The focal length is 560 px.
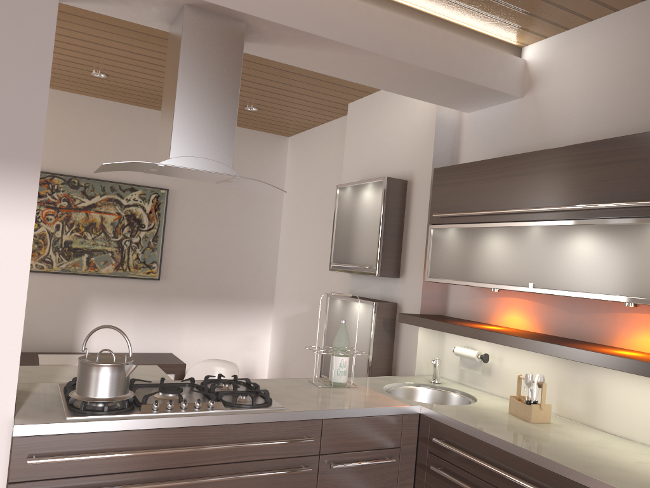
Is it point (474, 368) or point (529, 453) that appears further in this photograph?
point (474, 368)

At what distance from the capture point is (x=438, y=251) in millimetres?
2883

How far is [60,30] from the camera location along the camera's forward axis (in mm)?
3244

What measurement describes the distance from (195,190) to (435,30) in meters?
3.01

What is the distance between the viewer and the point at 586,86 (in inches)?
101

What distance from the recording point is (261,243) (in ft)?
17.6

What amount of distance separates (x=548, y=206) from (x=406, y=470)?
50.5 inches

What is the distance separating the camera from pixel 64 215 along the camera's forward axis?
4.54 m

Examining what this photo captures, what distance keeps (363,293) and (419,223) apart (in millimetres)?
708

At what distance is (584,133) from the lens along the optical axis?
2.55 meters

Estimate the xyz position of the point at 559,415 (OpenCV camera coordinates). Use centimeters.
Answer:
(105, 76, 252)

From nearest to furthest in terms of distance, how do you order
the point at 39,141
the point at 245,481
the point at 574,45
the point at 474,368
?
1. the point at 39,141
2. the point at 245,481
3. the point at 574,45
4. the point at 474,368

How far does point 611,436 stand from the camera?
2.25 m

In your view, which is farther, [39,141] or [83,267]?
[83,267]

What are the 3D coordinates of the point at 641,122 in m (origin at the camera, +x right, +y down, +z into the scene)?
(1.30, -0.50, 2.31)

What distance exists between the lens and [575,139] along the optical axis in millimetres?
2583

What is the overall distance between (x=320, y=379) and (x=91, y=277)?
263cm

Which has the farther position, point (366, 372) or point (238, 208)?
point (238, 208)

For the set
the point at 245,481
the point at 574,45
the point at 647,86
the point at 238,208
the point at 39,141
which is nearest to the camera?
the point at 39,141

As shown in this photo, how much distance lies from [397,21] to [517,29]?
0.64 m

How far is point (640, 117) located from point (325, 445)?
1.86m

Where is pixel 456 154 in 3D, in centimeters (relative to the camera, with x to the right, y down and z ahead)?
(77, -53, 330)

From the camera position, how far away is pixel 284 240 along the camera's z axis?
5.35 m
